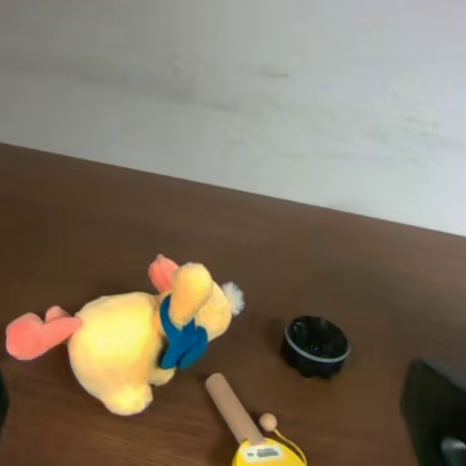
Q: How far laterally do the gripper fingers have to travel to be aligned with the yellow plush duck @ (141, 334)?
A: 42 mm left
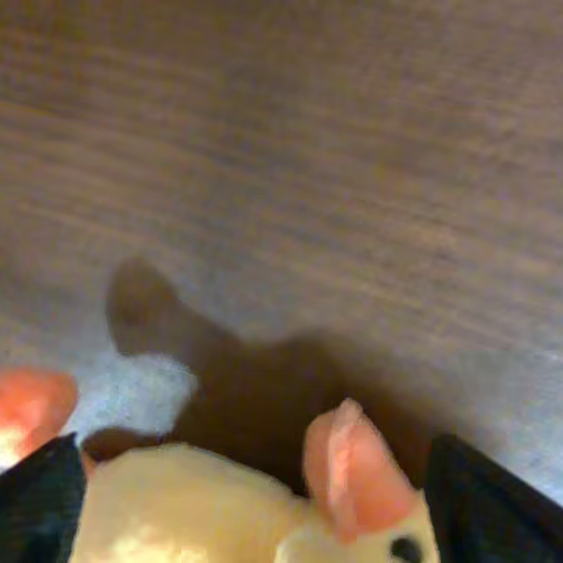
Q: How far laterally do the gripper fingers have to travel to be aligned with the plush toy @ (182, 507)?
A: 19 mm left
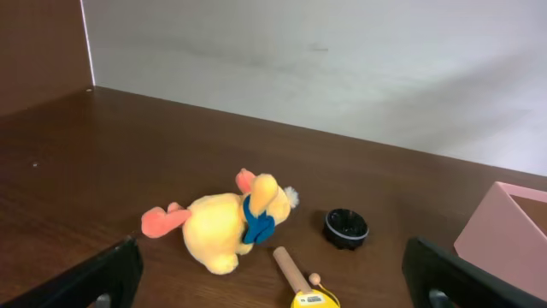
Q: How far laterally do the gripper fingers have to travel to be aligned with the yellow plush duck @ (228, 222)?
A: 44 mm left
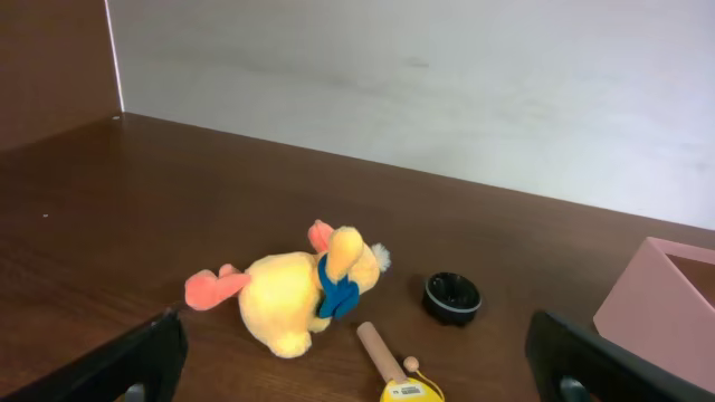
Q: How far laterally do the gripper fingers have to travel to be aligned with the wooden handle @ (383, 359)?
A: 19 mm right
